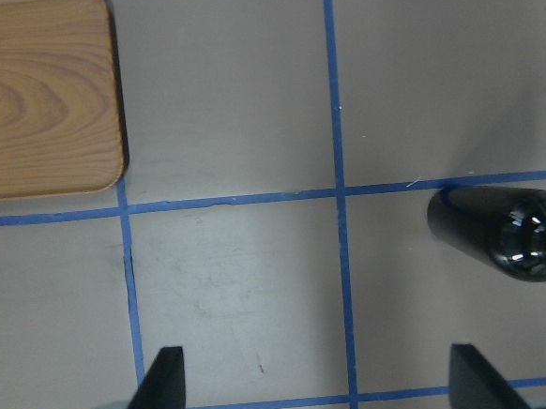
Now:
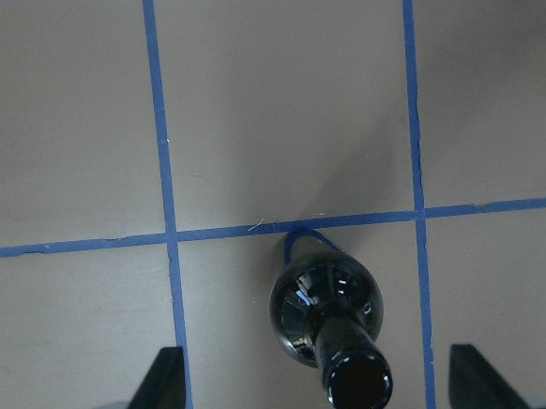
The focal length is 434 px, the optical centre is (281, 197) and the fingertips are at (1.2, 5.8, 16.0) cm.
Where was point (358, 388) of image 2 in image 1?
out of view
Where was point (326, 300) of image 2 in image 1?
[545, 224]
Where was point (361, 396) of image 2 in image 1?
out of view
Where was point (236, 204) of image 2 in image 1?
[397, 163]
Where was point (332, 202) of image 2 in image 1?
[480, 162]
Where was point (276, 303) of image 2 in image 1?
[489, 233]
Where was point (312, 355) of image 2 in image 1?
[521, 265]
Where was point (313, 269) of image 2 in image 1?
[520, 204]
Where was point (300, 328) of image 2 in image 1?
[517, 247]
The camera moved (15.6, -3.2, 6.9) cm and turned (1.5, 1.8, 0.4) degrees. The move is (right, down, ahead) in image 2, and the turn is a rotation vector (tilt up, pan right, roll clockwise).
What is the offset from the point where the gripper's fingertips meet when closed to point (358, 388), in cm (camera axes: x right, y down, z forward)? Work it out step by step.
Same point in image 1: out of view, so can't triangulate
Depth by eye ≈ 17.7 cm
Right of the camera = (x - centre x) · depth / focal length = (358 - 281) · 17.7 / 434 = 3.1 cm
Down from the camera = (y - centre y) · depth / focal length = (388 - 197) · 17.7 / 434 = 7.8 cm
From the fingertips = (right, down, depth) - fingertips = (3.1, 7.8, 17.7) - (1.2, 5.8, 16.0) = (1.9, 2.0, 1.7) cm
Is that point where the fingertips would close? no
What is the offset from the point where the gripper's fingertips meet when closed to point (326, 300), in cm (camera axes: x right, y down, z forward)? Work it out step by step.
Same point in image 1: (545, 224)
Lens distortion: small
Corrected for the turn = (545, 224) rotated by (-1.5, -1.8, -0.4) degrees = (527, 233)
Parallax in x = 527 - 326 = 201 px
Pixels from centre = 527 - 281 = 246 px
Depth = (focal length · move right - pixels from centre · move ahead) / parallax = (434 · 15.6 - 246 · 6.9) / 201 = (6770.4 - 1697.4) / 201 = 5073 / 201 = 25.2 cm
Right of the camera = (x - centre x) · depth / focal length = (326 - 281) · 25.2 / 434 = 2.6 cm
Down from the camera = (y - centre y) · depth / focal length = (300 - 197) · 25.2 / 434 = 6.0 cm
From the fingertips = (right, down, depth) - fingertips = (2.6, 6.0, 25.2) - (1.2, 5.8, 16.0) = (1.4, 0.2, 9.2) cm
Is that point where the fingertips would close? no
